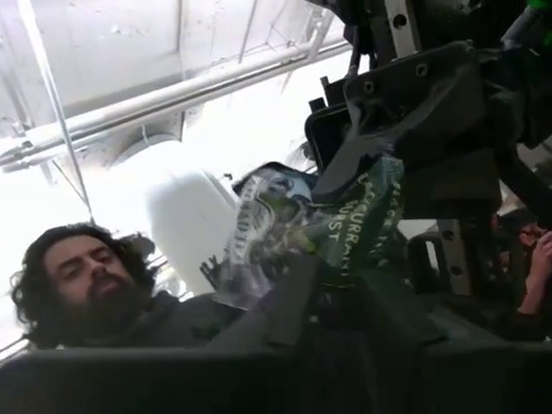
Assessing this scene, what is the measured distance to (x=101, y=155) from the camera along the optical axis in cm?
309.9

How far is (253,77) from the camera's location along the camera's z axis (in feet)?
10.791

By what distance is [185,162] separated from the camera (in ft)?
11.073

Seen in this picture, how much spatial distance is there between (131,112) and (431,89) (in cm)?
297.5

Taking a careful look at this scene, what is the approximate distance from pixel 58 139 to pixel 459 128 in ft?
9.455

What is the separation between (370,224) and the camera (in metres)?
0.107

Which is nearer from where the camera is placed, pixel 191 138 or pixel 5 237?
pixel 5 237

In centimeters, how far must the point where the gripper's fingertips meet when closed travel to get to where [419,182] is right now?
5.0

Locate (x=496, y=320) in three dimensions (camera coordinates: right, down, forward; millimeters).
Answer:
(105, 54, 169)

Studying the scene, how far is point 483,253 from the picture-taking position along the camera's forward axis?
0.175 m

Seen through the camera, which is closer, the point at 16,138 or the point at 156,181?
the point at 16,138

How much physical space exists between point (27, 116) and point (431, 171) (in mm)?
3011

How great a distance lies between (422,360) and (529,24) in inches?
9.95

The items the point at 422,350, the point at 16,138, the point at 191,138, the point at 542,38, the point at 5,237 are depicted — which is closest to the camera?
the point at 422,350

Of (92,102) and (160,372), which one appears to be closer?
(160,372)

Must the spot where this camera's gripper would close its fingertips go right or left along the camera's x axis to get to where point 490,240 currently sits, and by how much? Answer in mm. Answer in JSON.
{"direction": "right", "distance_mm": 85}

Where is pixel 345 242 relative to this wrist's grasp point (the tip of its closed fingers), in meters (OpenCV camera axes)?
(0.002, -0.009, -0.002)

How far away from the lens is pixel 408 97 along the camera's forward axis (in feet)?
0.483

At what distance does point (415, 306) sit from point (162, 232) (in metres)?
3.225

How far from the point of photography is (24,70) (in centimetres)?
235.9

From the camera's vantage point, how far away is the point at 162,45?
283.8 cm

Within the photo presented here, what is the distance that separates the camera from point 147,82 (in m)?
2.989

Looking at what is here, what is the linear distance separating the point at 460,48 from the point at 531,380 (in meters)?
0.127

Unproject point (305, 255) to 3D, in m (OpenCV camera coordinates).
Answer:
(0.009, 0.014, 0.108)

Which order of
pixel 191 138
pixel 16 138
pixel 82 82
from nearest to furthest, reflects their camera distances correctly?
pixel 16 138, pixel 82 82, pixel 191 138

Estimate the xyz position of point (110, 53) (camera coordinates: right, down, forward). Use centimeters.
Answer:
(-113.4, -106.1, 264.1)

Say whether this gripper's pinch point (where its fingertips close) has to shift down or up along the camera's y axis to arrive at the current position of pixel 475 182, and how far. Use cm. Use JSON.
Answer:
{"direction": "up", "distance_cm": 2.9}
